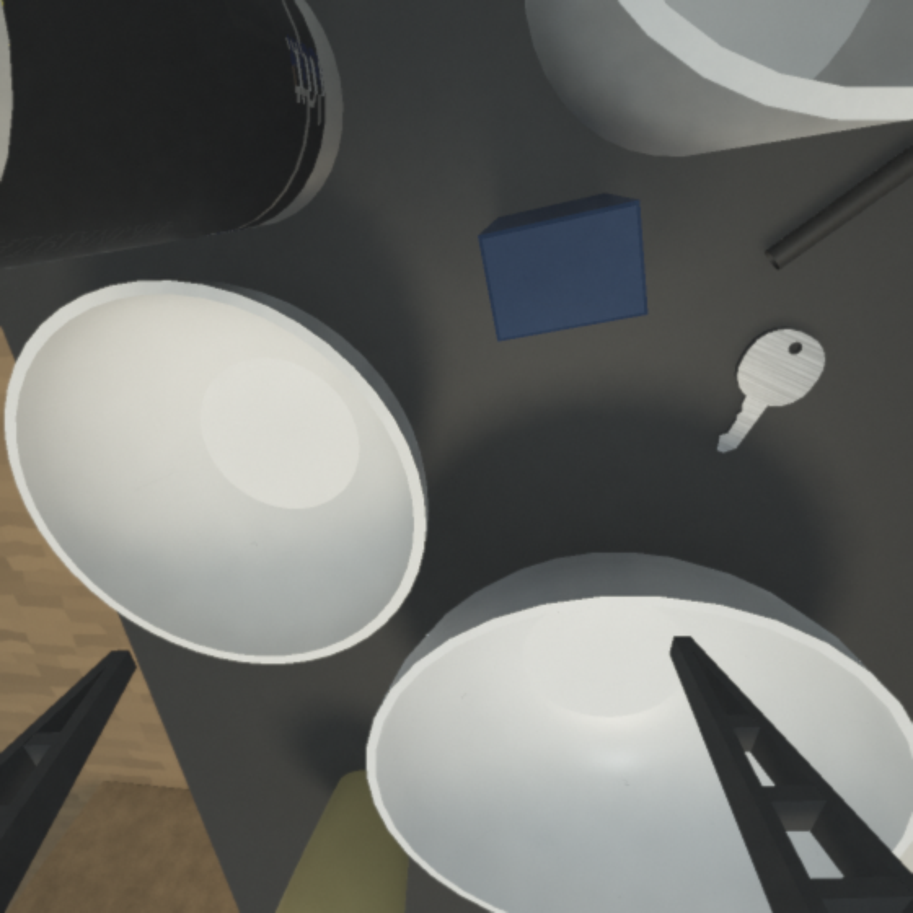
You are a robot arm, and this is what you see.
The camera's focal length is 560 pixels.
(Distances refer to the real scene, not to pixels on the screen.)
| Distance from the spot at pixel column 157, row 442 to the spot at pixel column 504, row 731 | 7.3 inches |
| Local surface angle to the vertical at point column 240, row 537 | 46° |
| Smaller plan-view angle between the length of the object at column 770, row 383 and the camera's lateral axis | 68° |
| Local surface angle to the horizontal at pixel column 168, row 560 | 61° |
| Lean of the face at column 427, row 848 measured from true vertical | 9° |
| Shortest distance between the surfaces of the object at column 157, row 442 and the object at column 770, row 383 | 3.9 inches |
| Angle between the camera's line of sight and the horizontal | 63° |
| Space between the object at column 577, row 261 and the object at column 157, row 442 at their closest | 1.4 inches |
